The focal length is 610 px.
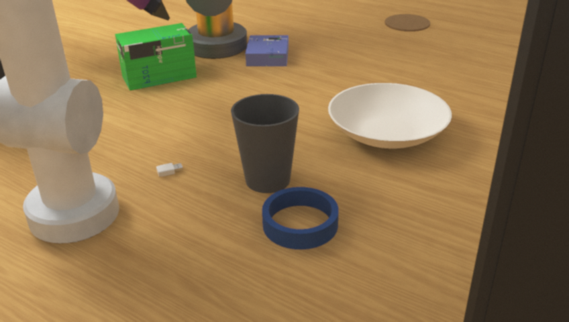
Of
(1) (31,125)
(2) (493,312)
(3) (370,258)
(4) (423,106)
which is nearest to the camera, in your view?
(2) (493,312)

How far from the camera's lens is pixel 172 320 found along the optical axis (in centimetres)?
62.7

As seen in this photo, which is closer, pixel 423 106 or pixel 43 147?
pixel 43 147

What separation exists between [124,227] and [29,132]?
0.545ft

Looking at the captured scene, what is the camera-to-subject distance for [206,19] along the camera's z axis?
1163 millimetres

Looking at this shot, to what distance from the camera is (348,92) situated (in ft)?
3.19

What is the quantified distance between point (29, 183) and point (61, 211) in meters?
0.14

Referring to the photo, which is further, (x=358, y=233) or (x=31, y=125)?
(x=358, y=233)

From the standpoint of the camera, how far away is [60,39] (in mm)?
647

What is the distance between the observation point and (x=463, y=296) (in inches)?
25.49

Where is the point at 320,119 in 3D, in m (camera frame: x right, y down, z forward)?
(0.057, -0.065, 0.973)

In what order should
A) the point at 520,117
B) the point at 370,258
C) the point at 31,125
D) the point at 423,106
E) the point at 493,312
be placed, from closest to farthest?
the point at 520,117 → the point at 493,312 → the point at 31,125 → the point at 370,258 → the point at 423,106

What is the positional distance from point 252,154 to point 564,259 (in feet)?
1.49

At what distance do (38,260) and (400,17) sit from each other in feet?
3.07

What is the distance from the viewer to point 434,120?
3.045ft

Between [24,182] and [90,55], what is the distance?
0.44 meters

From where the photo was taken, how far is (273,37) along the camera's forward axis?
119.7 centimetres

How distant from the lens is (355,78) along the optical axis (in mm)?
1098

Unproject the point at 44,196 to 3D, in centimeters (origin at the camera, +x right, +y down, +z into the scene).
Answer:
(-28.3, 4.2, 72.4)

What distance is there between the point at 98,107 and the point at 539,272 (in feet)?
1.70

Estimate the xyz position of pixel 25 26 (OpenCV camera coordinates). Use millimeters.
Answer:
(-255, -133, 607)

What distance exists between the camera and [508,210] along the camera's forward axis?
339 millimetres
